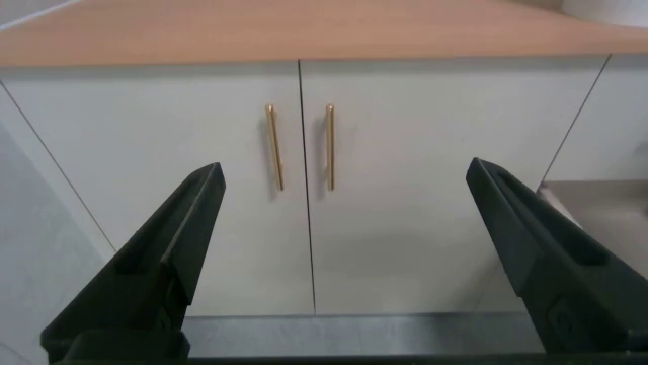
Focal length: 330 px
Of the spot at pixel <350, 327> and the cabinet doors seen at <405, 203>, the more remote from the camera is the spot at pixel <350, 327>.
Of the spot at pixel <503, 330> and the spot at pixel <33, 262>, the more remote from the camera is the spot at pixel <503, 330>.
Of the spot at pixel <294, 133> and the spot at pixel <521, 335>, the more remote from the camera is the spot at pixel <521, 335>.
Of the spot at pixel <411, 205> and the spot at pixel <329, 119>, the more remote from the camera is the spot at pixel <411, 205>.
The real-world distance between the spot at pixel <521, 335> and the spot at pixel <411, 205> is approximately 0.598 m.
